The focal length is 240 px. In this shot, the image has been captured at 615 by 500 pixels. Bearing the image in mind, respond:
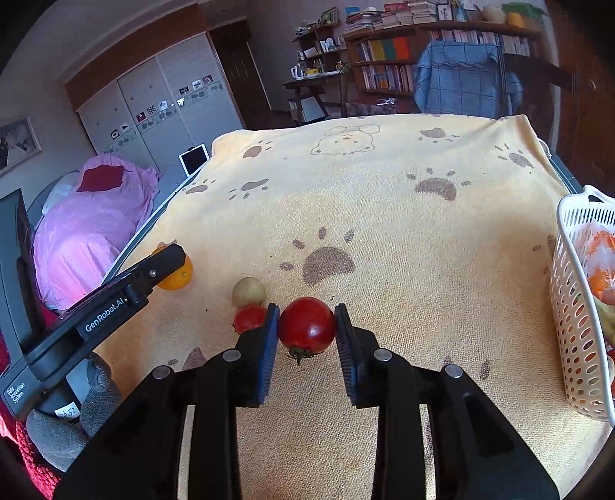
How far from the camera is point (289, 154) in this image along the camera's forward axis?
1.194 ft

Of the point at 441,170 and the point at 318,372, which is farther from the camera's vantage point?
the point at 441,170

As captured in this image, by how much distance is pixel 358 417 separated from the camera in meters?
0.113

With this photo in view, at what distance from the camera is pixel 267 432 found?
0.388ft

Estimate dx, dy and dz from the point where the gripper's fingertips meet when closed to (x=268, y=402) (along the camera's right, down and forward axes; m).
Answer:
(-0.025, 0.063, 0.004)

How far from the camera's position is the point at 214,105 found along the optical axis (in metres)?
2.868

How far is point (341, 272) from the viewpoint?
18.9 cm

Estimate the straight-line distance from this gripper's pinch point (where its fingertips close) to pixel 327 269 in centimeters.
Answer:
7.3

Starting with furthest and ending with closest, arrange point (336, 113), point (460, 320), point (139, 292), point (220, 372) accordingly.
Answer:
point (336, 113)
point (460, 320)
point (139, 292)
point (220, 372)

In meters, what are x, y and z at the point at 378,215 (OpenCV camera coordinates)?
(0.069, -0.035, 0.215)

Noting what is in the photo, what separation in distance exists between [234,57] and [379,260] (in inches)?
228.50

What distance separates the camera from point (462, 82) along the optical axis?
730 mm

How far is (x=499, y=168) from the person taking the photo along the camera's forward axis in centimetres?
20.3

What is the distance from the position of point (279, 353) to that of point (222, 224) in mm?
180

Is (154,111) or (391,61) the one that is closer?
(391,61)

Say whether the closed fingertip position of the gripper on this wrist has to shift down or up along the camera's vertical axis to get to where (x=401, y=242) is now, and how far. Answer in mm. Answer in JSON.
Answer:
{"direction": "up", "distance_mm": 44}

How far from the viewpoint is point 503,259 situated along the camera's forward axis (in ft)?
0.471

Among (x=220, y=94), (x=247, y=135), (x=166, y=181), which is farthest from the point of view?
(x=220, y=94)

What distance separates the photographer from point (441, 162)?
241mm

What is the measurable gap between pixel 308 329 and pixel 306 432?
0.247ft

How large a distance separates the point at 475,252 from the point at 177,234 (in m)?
0.358

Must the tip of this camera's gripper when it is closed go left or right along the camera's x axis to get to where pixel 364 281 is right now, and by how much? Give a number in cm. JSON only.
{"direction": "right", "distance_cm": 4.5}

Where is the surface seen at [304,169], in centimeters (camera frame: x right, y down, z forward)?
(0.0, -11.5, 31.3)

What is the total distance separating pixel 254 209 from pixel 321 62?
267.9 centimetres

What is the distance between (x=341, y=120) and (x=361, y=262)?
1.071 ft

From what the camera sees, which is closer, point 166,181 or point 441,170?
point 441,170

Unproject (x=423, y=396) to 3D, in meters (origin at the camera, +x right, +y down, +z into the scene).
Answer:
(0.040, 0.049, 0.061)
